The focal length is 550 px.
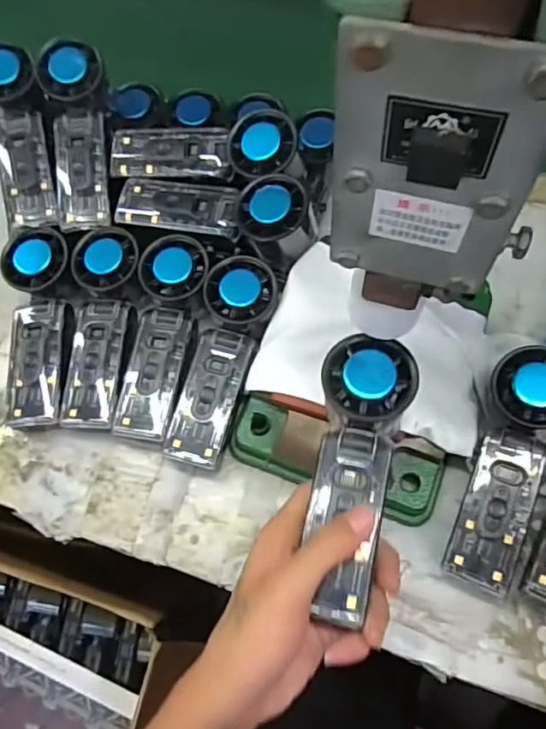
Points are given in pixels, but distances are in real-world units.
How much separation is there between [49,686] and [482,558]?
0.72 metres

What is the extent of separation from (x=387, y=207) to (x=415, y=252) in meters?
0.03

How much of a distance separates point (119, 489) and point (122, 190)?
0.25 metres

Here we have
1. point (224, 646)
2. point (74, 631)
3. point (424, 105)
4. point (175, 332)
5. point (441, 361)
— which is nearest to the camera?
point (424, 105)

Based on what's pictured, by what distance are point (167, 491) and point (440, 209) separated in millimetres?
294

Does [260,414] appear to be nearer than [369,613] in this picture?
No

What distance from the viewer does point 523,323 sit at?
0.45 metres

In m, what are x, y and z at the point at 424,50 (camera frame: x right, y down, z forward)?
(0.046, -0.095, 0.167)

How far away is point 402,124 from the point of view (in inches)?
7.54

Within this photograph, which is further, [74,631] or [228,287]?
[74,631]

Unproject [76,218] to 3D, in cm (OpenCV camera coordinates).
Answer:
(-16.6, -12.3, 46.7)

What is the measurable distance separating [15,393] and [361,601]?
1.009ft

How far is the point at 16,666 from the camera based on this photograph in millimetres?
802

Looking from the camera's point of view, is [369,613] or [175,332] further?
[175,332]

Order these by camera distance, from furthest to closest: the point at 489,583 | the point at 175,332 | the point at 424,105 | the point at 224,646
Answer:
1. the point at 175,332
2. the point at 489,583
3. the point at 224,646
4. the point at 424,105

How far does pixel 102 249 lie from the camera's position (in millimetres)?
450

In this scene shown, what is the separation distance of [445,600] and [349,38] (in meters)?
0.35

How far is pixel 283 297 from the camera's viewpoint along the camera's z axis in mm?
432

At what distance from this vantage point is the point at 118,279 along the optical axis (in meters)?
0.45

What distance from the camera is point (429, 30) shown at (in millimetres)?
164

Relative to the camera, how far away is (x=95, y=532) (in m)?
0.42

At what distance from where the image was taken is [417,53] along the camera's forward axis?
168 millimetres

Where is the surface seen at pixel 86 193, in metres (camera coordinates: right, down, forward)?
(-0.157, -0.144, 0.466)
